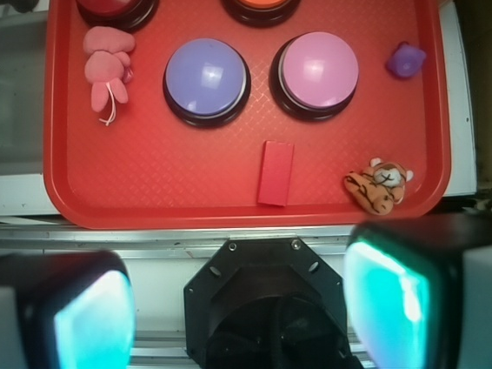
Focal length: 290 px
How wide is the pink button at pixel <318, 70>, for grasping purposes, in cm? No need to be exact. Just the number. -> 7
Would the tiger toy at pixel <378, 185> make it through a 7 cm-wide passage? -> yes
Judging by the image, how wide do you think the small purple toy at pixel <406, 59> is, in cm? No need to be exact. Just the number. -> 3
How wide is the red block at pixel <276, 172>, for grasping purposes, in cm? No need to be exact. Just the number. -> 3
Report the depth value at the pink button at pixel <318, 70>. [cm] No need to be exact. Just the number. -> 26
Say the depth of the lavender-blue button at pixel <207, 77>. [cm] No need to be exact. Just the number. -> 26
